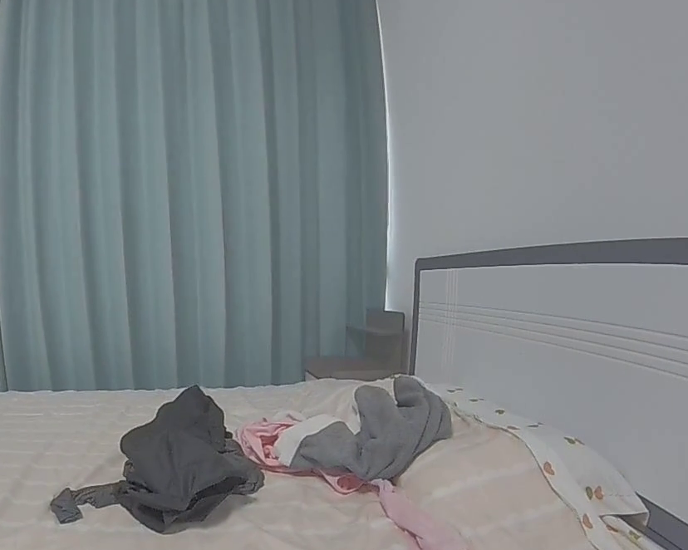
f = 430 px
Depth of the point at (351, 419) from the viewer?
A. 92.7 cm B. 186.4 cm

A

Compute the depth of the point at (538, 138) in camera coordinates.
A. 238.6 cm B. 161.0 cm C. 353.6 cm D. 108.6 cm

D

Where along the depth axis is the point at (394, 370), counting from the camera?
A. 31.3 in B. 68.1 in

B

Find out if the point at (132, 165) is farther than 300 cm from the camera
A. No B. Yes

A

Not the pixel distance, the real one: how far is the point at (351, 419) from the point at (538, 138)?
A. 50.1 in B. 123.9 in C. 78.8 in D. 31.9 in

D

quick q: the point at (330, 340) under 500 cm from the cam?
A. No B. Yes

B

